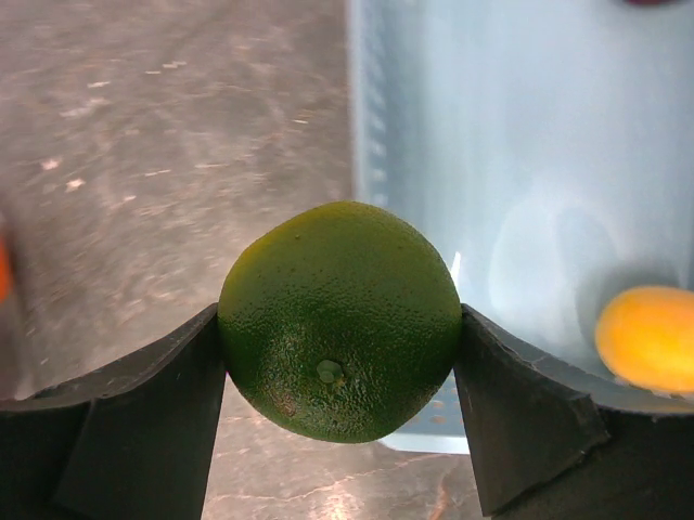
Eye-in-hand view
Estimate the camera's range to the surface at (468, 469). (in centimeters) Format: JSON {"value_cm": 31.5}
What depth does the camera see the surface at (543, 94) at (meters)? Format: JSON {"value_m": 0.263}
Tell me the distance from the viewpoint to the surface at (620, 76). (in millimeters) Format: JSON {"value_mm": 255}
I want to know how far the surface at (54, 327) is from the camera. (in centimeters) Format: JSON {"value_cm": 34.7}
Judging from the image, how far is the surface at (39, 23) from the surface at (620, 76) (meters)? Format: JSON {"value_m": 0.397}
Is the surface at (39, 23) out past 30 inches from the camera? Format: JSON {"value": false}
